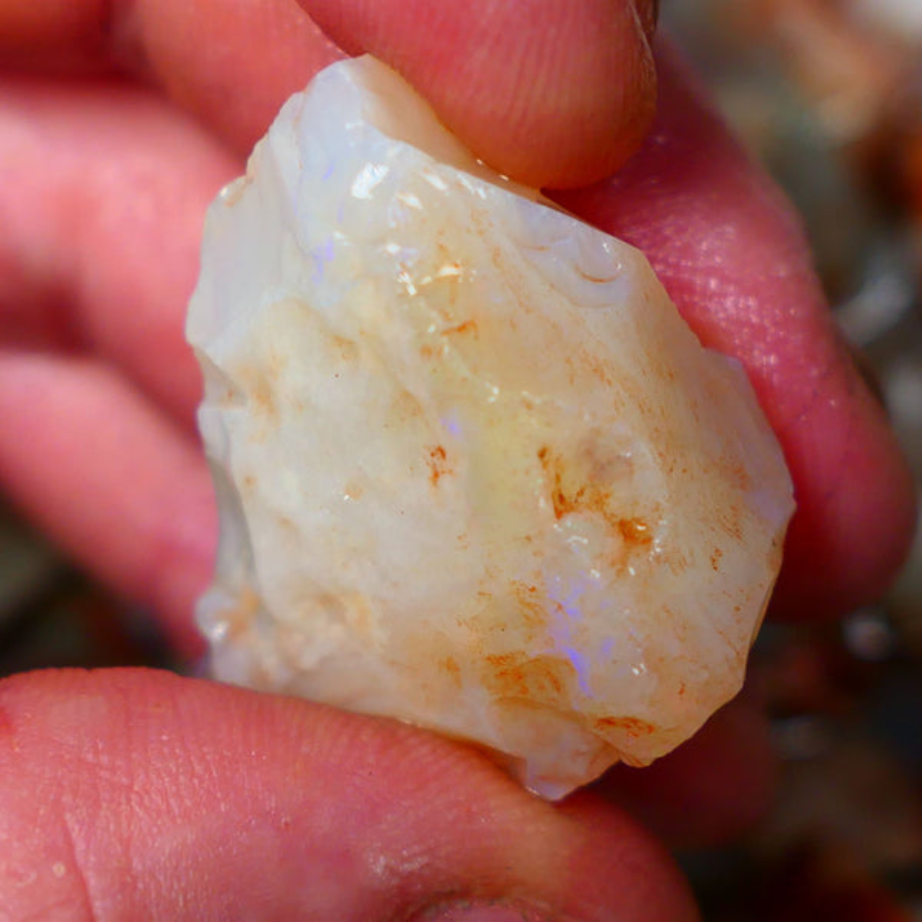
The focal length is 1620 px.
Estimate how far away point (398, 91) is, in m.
0.096
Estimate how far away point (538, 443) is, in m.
0.091
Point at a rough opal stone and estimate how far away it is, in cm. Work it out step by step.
Pixel: (470, 452)
Edge pixels: (262, 145), (667, 747)
Size in pixels = sqrt((667 - 262)**2 + (747 - 145)**2) = 726 px
Physical size ~ 4.2 cm
Distance = focal length * physical size / size in pixels = 1620 * 4.2 / 726 = 9.4 cm
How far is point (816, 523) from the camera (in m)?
0.114
